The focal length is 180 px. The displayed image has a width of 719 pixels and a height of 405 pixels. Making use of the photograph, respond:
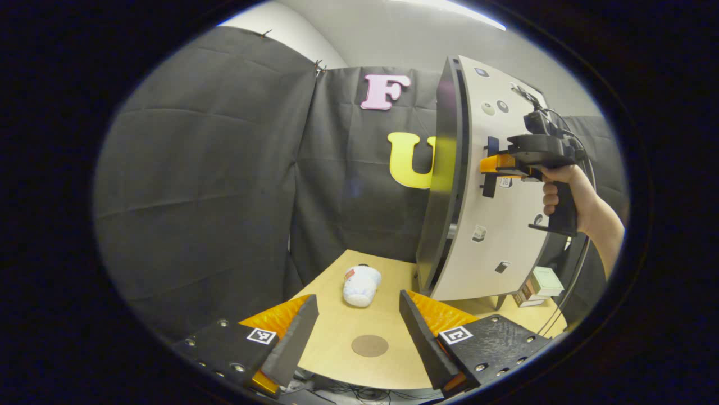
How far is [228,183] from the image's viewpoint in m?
0.640

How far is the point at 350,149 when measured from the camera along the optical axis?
0.938 metres

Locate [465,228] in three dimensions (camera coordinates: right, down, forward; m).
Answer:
(0.270, 0.069, 0.392)

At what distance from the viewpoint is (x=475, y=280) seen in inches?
15.88

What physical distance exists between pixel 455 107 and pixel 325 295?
0.821 metres

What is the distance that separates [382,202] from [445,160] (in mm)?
468

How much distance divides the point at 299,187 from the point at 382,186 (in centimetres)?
47.5

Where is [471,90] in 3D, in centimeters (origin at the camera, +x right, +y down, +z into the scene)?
(31.6, -36.2, 32.4)

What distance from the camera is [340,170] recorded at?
957mm

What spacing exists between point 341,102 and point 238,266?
3.954 feet

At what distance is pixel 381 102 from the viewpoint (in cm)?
90.2

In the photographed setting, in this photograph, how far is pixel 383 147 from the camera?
90.1 centimetres

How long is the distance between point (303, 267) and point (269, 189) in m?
0.615

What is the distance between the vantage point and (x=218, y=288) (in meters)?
0.584

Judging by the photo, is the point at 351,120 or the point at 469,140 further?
the point at 351,120

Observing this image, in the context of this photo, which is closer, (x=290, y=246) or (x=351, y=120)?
(x=351, y=120)

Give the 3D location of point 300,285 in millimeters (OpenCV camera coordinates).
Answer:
(-404, 638, 1086)

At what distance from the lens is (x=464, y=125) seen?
36.4 centimetres

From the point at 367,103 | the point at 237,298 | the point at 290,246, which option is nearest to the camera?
the point at 237,298

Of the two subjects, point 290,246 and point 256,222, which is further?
point 290,246

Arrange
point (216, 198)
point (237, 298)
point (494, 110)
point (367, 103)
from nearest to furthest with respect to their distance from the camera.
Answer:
point (494, 110) < point (216, 198) < point (237, 298) < point (367, 103)

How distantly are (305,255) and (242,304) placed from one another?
1.802 ft

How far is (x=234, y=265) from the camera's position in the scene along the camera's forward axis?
0.681 m
